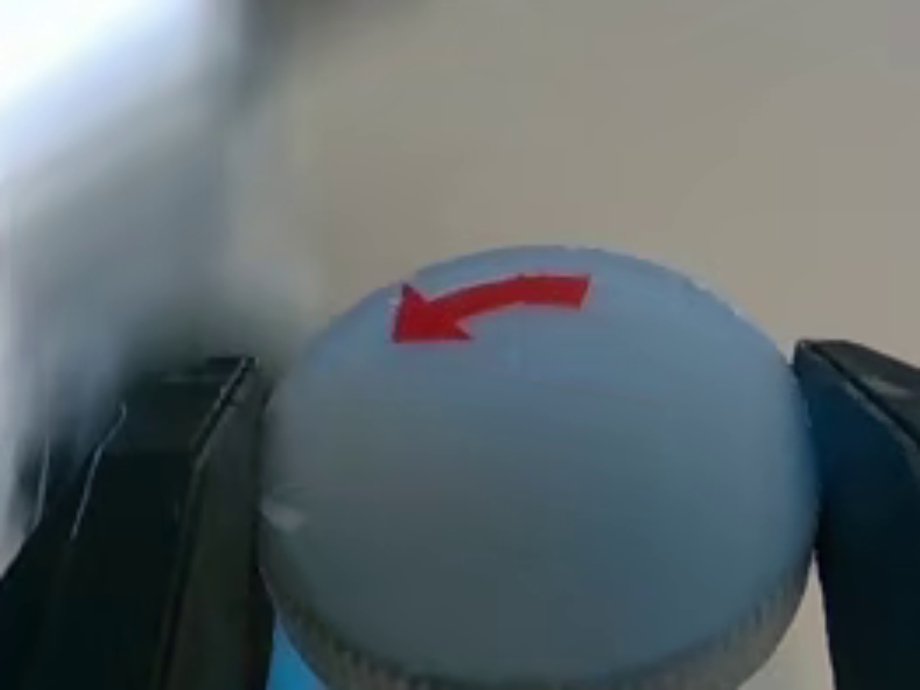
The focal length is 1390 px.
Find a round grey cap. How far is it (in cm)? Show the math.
Location: (536, 464)
Endpoints: (264, 502), (813, 502)
Span in the image = 813 - 264 = 549 px
True span ≈ 4.6 cm
Distance from the camera = focal length × true span / span in the image = 1390 × 4.6 / 549 = 11.6 cm
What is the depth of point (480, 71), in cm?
52.8
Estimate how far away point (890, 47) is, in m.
0.515
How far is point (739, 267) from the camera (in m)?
0.429
